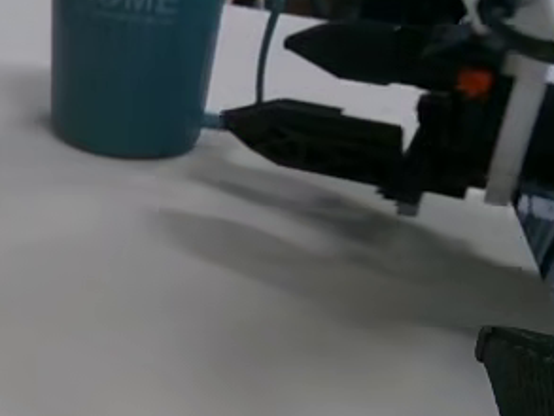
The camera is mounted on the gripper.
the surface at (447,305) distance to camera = 28.8 centimeters
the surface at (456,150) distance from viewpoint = 30.2 centimeters
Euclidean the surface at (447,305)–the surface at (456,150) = 5.9 centimeters
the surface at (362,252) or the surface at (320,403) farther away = the surface at (362,252)
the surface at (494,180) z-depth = 30.3 centimeters
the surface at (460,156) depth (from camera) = 30.3 centimeters
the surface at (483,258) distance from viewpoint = 32.8 centimeters
